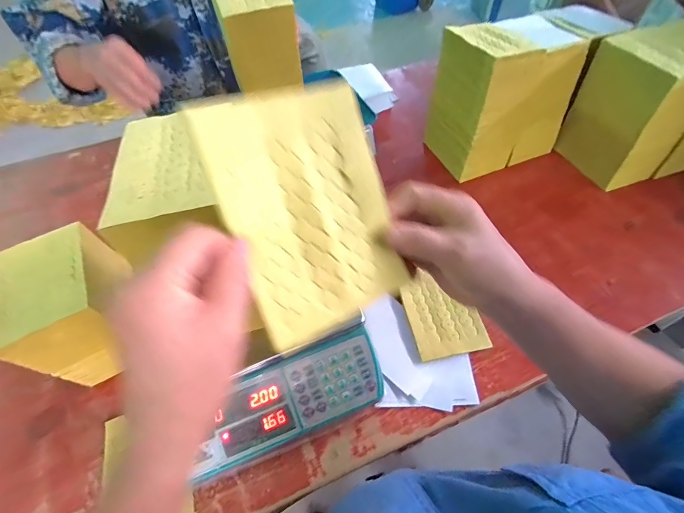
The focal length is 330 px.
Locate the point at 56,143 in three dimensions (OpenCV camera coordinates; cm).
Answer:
(-184.7, -72.9, 214.0)

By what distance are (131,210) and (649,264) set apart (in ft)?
2.700

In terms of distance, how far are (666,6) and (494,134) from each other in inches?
46.26

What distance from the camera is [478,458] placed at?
4.412 ft

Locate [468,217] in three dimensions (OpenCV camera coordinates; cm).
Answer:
(9.8, -3.0, 25.5)

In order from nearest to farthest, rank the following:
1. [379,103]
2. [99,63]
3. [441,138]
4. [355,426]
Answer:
[355,426] < [99,63] < [441,138] < [379,103]

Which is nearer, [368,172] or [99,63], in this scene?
[368,172]

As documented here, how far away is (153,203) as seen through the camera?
0.953 ft

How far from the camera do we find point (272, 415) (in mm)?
434

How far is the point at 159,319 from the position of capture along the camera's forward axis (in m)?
0.164

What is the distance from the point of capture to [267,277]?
0.218 m

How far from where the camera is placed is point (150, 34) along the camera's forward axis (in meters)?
0.748

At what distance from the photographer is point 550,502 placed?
21.0 cm

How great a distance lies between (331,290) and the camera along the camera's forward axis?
0.787 feet

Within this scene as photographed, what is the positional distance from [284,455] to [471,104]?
0.652 meters

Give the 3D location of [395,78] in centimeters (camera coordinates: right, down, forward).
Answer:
(15.4, -51.0, 94.9)

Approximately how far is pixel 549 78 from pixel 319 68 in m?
1.278

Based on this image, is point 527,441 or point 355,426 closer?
point 355,426

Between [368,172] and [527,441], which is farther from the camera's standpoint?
[527,441]

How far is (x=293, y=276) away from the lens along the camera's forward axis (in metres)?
0.228

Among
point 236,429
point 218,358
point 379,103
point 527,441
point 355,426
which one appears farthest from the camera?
point 527,441

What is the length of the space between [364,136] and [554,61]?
21.99 inches

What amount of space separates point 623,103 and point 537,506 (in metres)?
0.643
